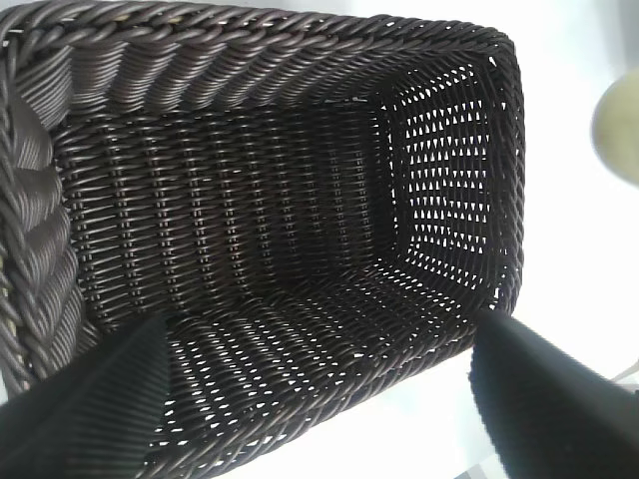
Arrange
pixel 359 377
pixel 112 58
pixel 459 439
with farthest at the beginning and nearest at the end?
1. pixel 459 439
2. pixel 359 377
3. pixel 112 58

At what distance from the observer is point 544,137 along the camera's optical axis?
0.523 metres

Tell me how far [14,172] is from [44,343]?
2.16 inches

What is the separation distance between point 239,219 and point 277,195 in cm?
2.9

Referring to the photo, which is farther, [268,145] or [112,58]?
[268,145]

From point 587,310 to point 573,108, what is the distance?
232mm

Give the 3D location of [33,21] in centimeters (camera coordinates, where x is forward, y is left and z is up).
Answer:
(14.9, 8.4, 5.9)

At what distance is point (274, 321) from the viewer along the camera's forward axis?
0.923 ft

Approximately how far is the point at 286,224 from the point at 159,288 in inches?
3.27

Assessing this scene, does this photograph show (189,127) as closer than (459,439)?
Yes

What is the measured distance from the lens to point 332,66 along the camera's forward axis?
24.2 centimetres

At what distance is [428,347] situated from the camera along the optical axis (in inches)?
10.81

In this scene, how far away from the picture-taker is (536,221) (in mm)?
528

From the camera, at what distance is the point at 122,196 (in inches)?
10.06

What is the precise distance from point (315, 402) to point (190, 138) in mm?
149

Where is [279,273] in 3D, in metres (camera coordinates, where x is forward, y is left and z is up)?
(0.313, 0.028, -0.029)

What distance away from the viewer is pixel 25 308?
160 mm

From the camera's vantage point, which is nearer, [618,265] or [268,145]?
[268,145]

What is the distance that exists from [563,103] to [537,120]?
1.89 inches

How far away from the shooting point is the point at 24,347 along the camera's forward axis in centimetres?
16.0

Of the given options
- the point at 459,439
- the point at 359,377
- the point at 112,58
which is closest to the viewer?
the point at 112,58

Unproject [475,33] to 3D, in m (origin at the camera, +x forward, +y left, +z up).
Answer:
(0.257, -0.074, 0.096)

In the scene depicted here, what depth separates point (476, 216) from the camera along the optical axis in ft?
0.988
